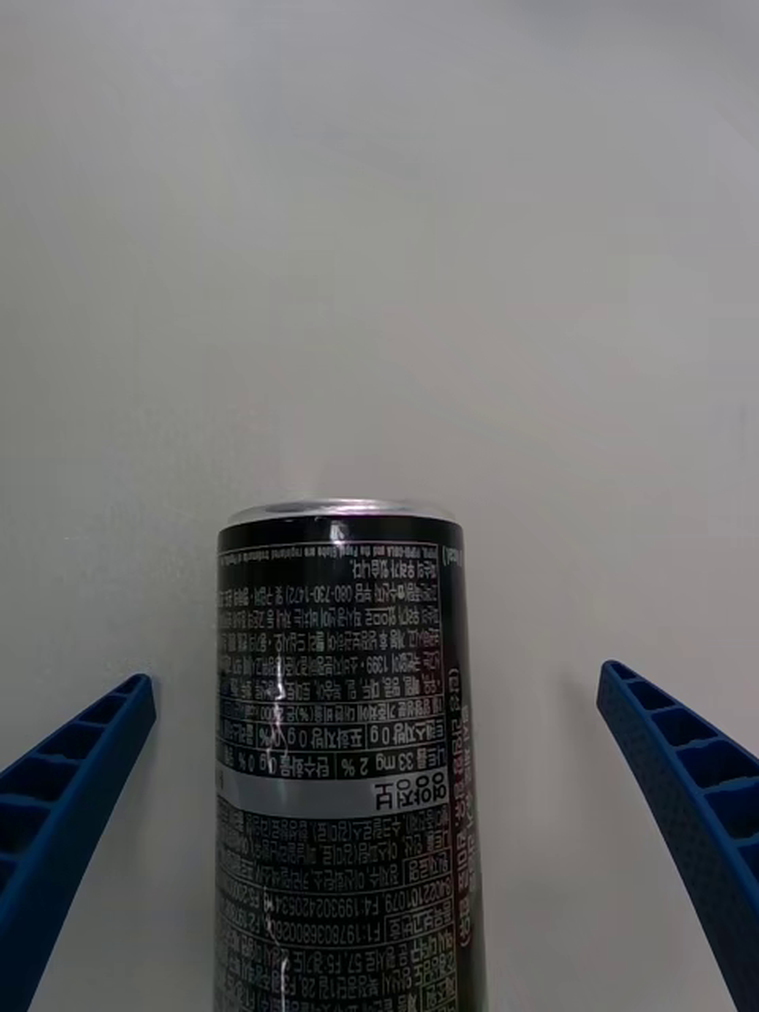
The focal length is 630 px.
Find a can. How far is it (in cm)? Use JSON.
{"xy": [347, 810], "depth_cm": 10.1}
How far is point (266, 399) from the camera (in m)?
0.16
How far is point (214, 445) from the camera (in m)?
0.16
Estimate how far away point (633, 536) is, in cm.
18.5
